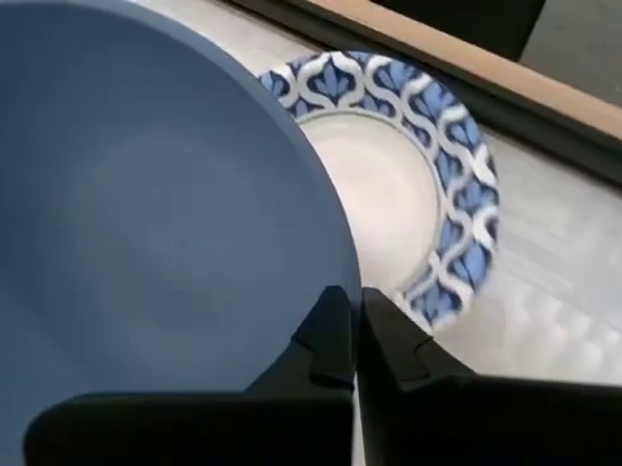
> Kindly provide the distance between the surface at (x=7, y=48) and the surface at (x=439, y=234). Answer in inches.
Best guess: 8.7 inches.
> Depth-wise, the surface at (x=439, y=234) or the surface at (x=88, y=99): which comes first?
It's the surface at (x=88, y=99).
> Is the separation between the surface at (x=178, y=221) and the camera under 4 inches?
No
